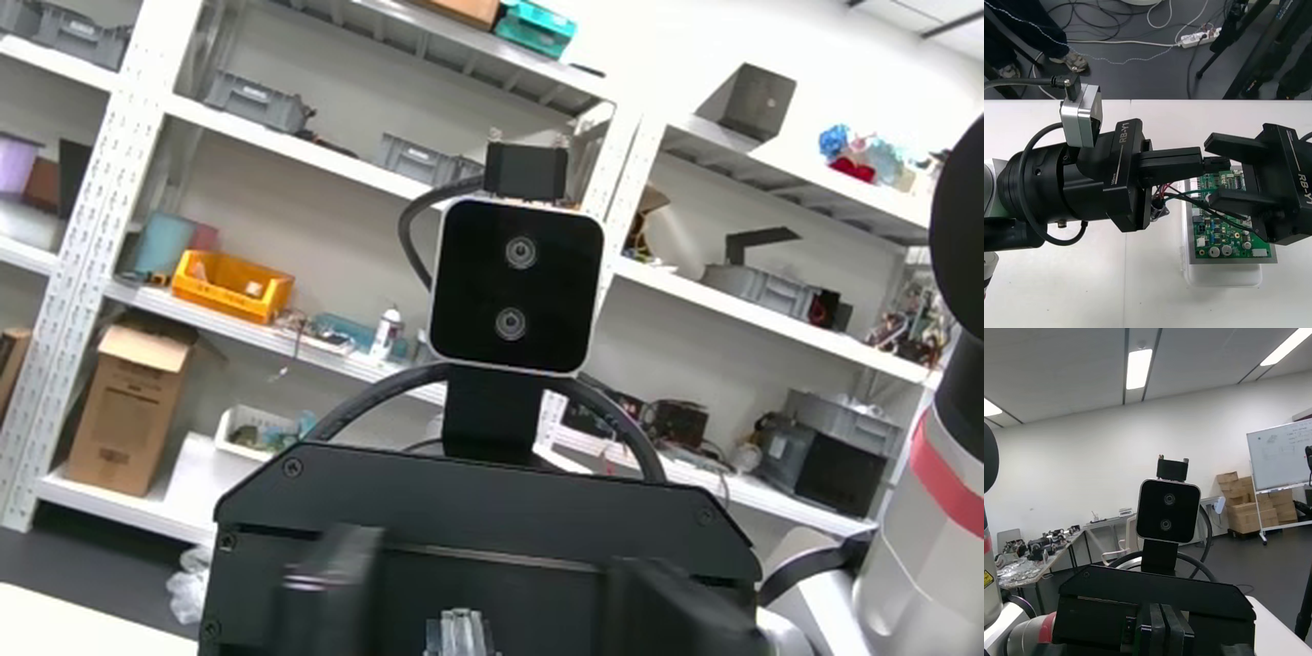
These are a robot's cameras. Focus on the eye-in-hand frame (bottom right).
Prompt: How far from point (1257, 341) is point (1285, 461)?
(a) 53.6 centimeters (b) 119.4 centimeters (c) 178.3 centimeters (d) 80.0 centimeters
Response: (c)

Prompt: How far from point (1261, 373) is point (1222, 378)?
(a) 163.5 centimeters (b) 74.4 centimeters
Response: (b)

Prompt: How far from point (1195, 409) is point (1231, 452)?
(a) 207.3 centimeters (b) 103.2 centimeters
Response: (b)

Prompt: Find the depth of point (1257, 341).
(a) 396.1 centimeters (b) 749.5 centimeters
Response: (a)

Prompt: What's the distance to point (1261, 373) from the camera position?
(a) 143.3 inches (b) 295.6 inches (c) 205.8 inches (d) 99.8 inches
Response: (c)

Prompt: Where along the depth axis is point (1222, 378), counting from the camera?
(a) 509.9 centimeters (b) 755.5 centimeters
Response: (a)

